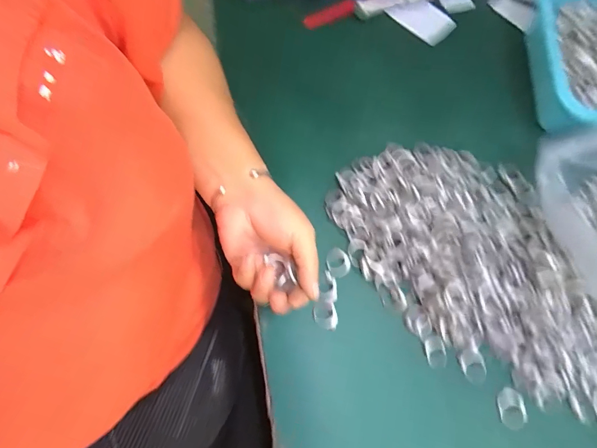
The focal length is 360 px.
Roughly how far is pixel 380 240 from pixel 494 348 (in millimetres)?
145

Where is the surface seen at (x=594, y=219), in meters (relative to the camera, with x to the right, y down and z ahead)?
(0.313, -0.005, 0.376)

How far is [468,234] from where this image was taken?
348mm

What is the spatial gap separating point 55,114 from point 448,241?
32.3 centimetres

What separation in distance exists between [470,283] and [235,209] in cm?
22.5

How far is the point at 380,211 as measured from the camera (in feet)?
1.20

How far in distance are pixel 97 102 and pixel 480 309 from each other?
0.35 m

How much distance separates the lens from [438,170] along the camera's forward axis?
14.50 inches

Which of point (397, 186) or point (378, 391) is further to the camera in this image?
point (378, 391)

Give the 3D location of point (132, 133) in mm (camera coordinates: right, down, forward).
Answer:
(-113, -62, 241)

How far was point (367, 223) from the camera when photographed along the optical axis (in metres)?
0.36

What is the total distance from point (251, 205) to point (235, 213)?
1.5 centimetres

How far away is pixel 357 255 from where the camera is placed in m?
0.37

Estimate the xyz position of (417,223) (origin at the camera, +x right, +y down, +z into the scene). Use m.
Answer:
(0.117, -0.001, 0.350)

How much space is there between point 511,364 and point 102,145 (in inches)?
15.44

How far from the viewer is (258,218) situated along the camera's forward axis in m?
0.29

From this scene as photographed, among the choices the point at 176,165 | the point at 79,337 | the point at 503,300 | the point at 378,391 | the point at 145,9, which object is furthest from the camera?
the point at 378,391

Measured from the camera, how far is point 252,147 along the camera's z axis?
319 millimetres

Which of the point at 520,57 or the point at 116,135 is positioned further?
the point at 520,57

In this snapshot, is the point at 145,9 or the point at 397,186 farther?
the point at 397,186

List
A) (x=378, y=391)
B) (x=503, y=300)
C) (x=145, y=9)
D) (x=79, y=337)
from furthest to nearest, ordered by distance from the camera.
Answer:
1. (x=378, y=391)
2. (x=503, y=300)
3. (x=145, y=9)
4. (x=79, y=337)

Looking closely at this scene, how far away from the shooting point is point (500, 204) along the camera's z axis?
1.189ft

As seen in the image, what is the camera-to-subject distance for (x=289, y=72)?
516 mm
